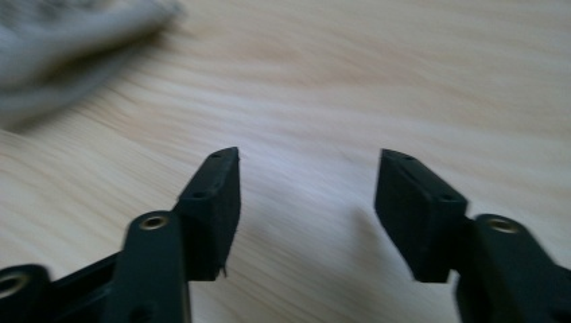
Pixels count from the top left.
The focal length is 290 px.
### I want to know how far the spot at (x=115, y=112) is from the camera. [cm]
14.6 centimetres

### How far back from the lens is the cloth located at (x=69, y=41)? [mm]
146 millimetres

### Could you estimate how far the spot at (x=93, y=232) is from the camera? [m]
0.117 metres

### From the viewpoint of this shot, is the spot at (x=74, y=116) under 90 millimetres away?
no

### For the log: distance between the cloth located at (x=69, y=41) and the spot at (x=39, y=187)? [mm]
75 millimetres

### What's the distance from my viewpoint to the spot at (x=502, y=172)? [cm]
12.2 centimetres

